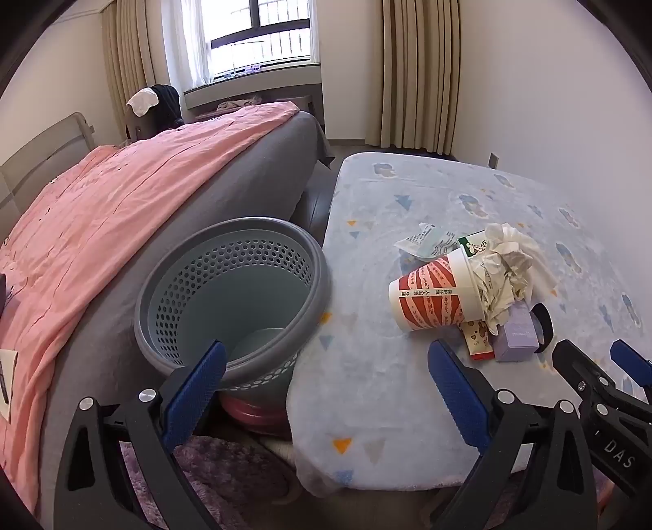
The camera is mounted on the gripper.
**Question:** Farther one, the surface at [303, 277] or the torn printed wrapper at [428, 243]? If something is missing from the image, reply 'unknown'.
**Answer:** The surface at [303, 277].

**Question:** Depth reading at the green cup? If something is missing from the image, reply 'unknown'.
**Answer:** unknown

